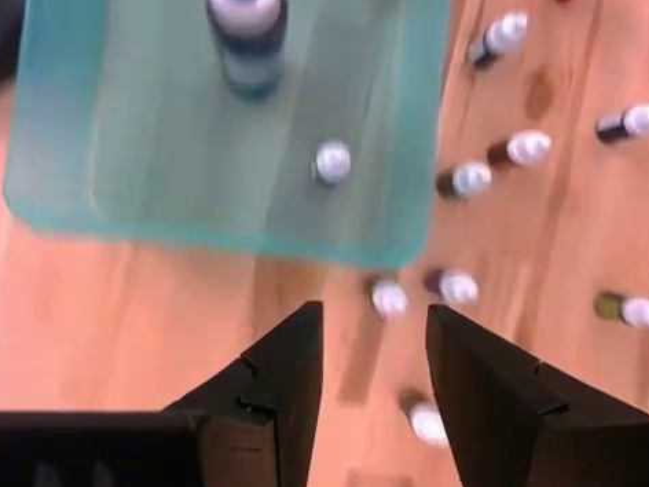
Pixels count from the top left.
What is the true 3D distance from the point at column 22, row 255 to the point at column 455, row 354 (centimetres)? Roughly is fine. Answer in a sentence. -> The Euclidean distance from the point at column 22, row 255 to the point at column 455, row 354 measures 25cm.
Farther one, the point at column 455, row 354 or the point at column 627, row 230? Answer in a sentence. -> Comparing the point at column 627, row 230 and the point at column 455, row 354, the more distant object is the point at column 627, row 230.
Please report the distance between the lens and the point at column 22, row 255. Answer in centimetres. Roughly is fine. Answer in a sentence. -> The estimated depth of the point at column 22, row 255 from the camera is 25cm.
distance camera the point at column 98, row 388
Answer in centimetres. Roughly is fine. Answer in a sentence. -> In camera coordinates, the point at column 98, row 388 has a depth of 25cm.
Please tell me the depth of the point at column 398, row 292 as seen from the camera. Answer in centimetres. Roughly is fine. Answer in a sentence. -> From the viewpoint of this photo, the point at column 398, row 292 is 24cm away.
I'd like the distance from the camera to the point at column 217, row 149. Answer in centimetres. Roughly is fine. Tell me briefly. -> The depth of the point at column 217, row 149 is 26cm.
